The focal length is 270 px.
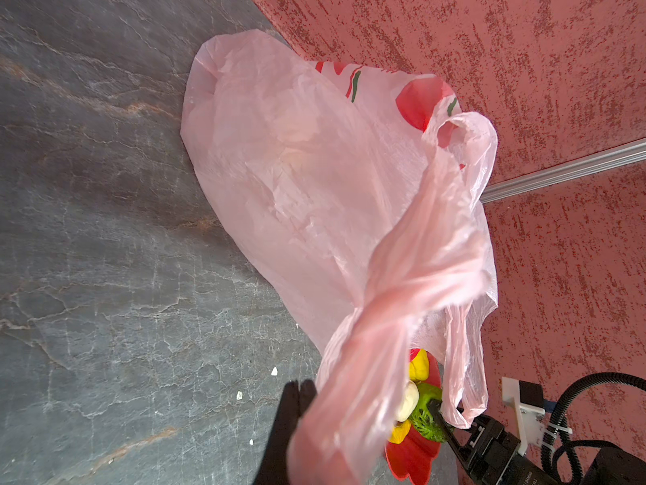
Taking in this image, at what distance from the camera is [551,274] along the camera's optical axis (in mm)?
742

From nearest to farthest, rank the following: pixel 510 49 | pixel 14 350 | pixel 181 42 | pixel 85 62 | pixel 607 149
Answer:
pixel 14 350, pixel 85 62, pixel 181 42, pixel 510 49, pixel 607 149

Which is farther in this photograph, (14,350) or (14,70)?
(14,70)

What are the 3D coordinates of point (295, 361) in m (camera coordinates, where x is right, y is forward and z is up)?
(-0.035, 0.328, -0.133)

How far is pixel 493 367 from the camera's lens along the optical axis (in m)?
0.750

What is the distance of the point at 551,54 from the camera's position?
0.503 m

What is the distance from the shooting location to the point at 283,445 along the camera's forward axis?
0.066m

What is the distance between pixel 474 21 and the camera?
455 millimetres

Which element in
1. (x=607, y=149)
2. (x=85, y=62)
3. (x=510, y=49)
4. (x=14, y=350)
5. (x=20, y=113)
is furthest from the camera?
(x=607, y=149)

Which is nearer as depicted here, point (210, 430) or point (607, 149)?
point (210, 430)

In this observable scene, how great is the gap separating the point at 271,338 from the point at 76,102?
0.269 meters

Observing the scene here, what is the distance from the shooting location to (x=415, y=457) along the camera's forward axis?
17.11 inches

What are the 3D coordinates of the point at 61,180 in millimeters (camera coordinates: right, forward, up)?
(-191, 182, 42)

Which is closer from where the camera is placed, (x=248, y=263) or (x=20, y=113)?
(x=20, y=113)

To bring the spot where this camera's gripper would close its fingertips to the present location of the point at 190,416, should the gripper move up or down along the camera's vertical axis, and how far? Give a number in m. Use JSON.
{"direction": "down", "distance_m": 0.087}

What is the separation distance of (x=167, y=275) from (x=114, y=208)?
6.5cm

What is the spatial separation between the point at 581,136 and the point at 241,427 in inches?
34.86

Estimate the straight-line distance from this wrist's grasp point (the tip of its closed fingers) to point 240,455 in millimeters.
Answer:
219

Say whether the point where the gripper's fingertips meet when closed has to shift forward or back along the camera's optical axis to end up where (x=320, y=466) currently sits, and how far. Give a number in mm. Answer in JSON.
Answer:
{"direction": "back", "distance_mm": 33}

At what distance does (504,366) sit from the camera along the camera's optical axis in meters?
0.739

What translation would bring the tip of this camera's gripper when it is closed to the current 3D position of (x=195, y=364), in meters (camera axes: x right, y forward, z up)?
(-0.105, 0.139, -0.051)

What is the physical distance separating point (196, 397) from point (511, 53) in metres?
0.671

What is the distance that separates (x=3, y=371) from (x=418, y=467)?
1.619 feet

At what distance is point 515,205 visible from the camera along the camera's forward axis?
83.6cm

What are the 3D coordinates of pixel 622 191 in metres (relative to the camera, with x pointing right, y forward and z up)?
(0.703, 0.712, 0.113)

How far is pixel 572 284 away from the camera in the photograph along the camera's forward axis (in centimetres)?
71.3

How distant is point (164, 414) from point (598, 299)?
88.5cm
